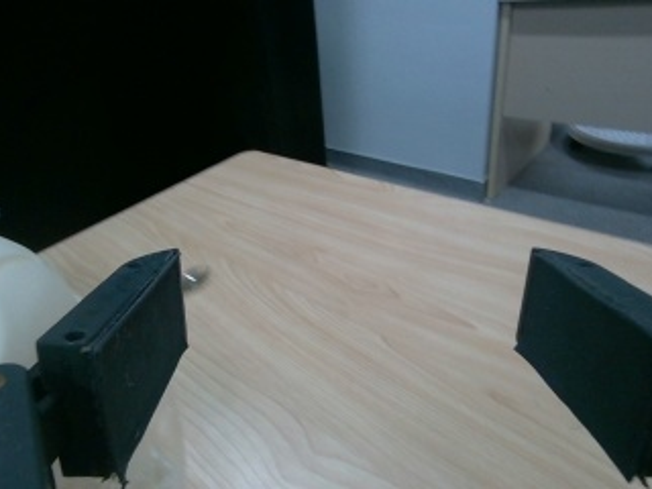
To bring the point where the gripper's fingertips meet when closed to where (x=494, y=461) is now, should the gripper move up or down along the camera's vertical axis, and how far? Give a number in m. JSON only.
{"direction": "down", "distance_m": 0.124}

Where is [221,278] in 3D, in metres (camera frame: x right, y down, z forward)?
(-0.108, 0.035, 0.455)

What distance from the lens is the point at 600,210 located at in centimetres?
146.5

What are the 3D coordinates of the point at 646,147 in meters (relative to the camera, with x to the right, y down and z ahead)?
(1.161, -0.351, 1.620)

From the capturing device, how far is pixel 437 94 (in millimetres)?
1561

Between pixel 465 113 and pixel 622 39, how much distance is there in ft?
1.551

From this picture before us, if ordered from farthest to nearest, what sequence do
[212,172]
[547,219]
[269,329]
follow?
1. [547,219]
2. [212,172]
3. [269,329]

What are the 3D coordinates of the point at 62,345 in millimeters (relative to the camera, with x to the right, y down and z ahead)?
(-37, 14, 61)

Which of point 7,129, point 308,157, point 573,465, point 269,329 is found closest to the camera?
point 573,465

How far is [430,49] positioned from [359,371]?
141.6 centimetres

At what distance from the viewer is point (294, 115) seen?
5.395ft

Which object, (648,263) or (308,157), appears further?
(308,157)

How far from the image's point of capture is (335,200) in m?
0.564

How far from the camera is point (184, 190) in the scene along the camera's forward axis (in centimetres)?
64.9

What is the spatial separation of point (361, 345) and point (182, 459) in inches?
6.04

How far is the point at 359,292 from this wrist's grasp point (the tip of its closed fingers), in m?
0.302

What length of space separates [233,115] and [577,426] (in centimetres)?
162.5

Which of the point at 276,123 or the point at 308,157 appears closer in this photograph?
the point at 276,123

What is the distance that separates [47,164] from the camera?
1227 millimetres

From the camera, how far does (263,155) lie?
0.720 metres

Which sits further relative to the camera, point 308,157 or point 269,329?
point 308,157

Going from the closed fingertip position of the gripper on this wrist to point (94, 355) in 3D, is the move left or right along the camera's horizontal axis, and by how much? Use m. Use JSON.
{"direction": "left", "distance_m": 0.039}

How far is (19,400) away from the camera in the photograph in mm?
56

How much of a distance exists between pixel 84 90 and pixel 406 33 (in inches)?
41.09

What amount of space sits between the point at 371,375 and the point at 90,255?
0.385 metres

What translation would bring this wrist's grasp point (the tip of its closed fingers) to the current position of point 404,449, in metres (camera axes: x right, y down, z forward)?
(0.043, 0.123, 0.167)

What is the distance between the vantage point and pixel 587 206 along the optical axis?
149.6 cm
